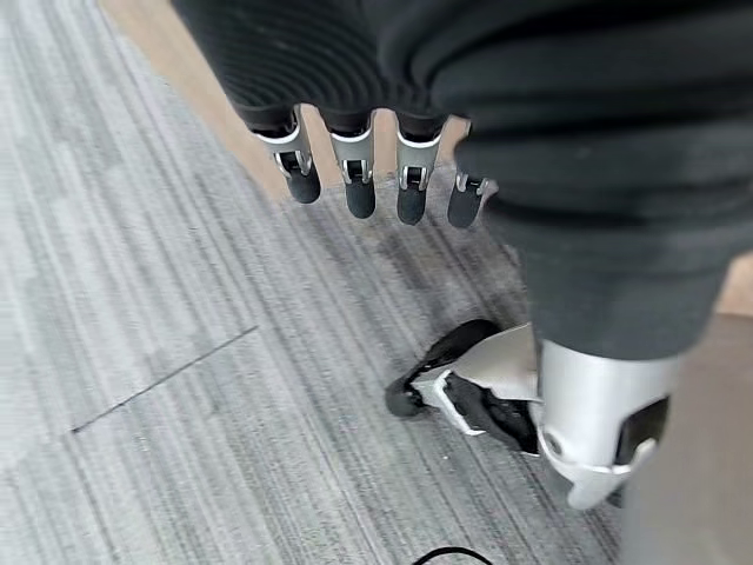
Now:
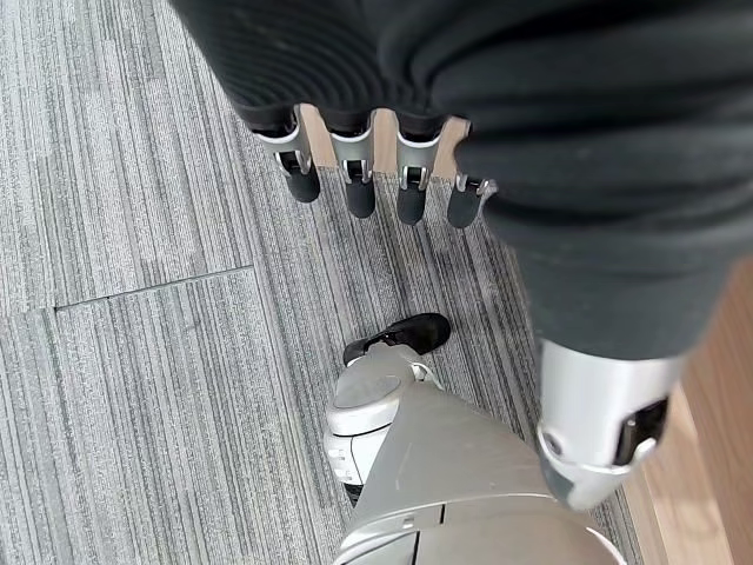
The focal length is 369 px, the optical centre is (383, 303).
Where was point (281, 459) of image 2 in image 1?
[349, 543]
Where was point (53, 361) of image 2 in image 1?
[85, 488]
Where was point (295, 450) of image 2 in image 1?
[361, 528]
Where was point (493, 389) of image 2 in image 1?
hidden
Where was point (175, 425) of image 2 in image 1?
[223, 529]
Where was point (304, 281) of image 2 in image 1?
[317, 327]
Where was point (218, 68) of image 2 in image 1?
on the gripper
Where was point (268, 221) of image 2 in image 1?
[261, 273]
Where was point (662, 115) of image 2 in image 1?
on the gripper
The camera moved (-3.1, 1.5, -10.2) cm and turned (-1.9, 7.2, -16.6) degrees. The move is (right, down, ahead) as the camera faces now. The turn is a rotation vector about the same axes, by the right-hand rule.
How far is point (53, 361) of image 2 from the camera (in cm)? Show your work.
Match in image 1: (85, 488)
Lens distortion: small
With the camera's turn undone = (85, 488) rotated by (1.9, -7.2, 16.6) degrees = (-42, 386)
Disparity in x = -42 - 53 = -95 px
Pixels from centre = -42 - 383 = -425 px
Depth = (focal length × move right - pixels from centre × move ahead) / disparity = (369 × (-3.1) - (-425) × (-10.2)) / (-95) = (-1143.9 - 4335) / (-95) = -5478.9 / (-95) = 57.7 cm
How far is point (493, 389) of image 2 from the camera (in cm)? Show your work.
Match in image 1: hidden, so can't triangulate
Estimated depth ≈ 62.6 cm
